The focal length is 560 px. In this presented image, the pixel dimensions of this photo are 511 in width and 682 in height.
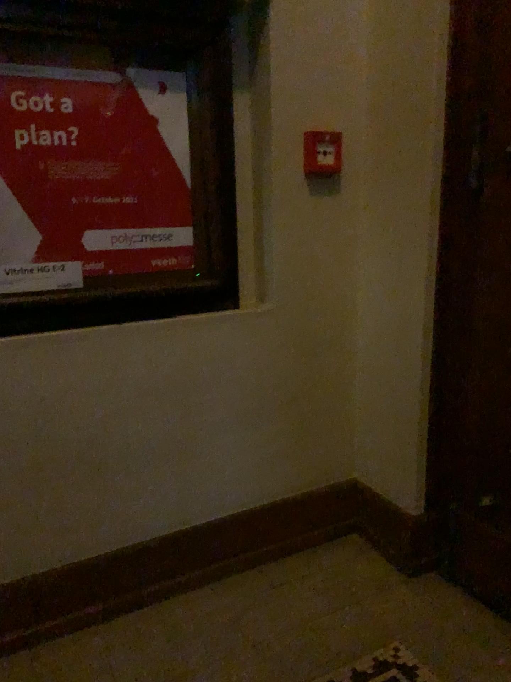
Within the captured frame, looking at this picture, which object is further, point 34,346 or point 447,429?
point 447,429

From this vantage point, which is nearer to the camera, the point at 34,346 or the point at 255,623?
the point at 34,346

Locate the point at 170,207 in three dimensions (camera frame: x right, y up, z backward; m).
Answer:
(-0.28, 0.42, -1.88)

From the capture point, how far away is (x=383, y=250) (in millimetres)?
2055

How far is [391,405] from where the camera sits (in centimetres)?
210

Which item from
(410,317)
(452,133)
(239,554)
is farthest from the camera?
(239,554)

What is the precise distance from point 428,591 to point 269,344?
3.33ft

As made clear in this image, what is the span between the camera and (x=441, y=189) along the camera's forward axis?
1824 millimetres

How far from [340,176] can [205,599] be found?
1.55 meters

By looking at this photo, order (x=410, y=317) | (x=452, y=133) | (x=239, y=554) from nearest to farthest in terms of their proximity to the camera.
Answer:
1. (x=452, y=133)
2. (x=410, y=317)
3. (x=239, y=554)

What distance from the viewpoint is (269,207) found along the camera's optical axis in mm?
1988

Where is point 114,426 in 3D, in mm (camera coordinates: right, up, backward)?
(-447, -296, -1796)

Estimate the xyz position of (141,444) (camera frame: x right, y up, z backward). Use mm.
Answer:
(-373, -366, -1853)

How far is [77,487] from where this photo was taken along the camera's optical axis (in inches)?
69.8

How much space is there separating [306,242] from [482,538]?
116 centimetres

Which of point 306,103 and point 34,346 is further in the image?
point 306,103

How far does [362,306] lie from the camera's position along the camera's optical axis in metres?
2.13

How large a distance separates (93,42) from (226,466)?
142 cm

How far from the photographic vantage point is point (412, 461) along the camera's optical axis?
2004mm

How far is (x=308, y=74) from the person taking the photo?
6.14 feet

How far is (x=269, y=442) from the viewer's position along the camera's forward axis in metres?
2.10

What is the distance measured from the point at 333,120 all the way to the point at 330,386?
975mm

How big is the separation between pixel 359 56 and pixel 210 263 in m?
0.88
